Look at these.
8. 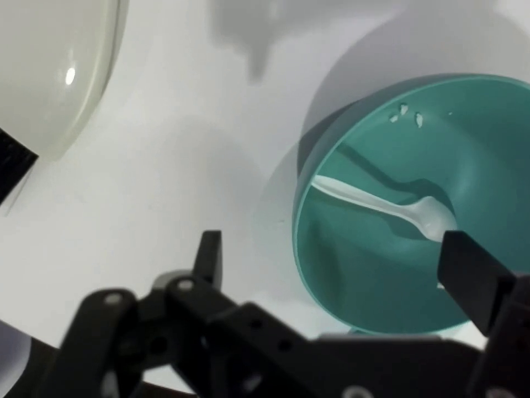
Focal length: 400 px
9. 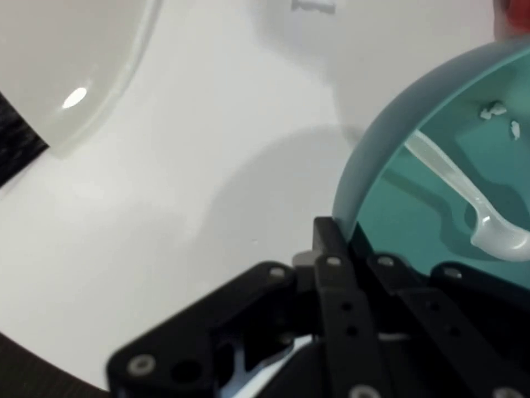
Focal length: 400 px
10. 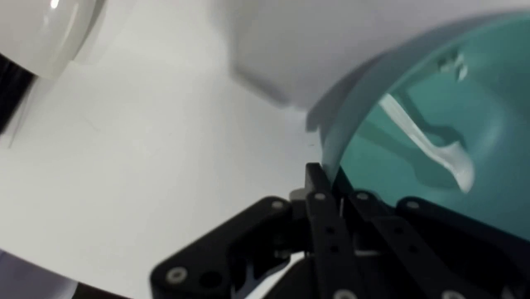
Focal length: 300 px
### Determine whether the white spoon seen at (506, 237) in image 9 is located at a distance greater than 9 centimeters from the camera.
Yes

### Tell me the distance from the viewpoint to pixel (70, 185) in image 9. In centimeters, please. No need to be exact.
28

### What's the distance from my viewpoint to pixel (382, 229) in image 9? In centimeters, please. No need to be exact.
20

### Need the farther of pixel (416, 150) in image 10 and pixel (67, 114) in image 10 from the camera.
pixel (416, 150) in image 10

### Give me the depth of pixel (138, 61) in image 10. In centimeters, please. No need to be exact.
17

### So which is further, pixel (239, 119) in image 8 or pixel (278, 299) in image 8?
pixel (278, 299) in image 8

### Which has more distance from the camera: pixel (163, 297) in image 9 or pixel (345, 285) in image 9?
pixel (163, 297) in image 9

